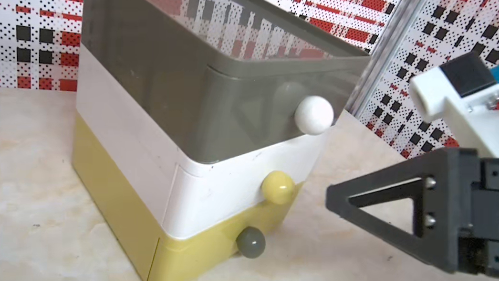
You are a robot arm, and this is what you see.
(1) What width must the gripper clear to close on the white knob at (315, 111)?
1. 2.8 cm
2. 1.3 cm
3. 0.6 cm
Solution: 1
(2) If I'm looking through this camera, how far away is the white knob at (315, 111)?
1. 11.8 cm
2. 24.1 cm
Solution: 2
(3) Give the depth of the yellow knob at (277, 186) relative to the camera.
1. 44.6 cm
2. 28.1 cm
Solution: 2
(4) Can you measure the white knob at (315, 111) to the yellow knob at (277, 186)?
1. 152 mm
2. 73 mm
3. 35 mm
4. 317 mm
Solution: 2
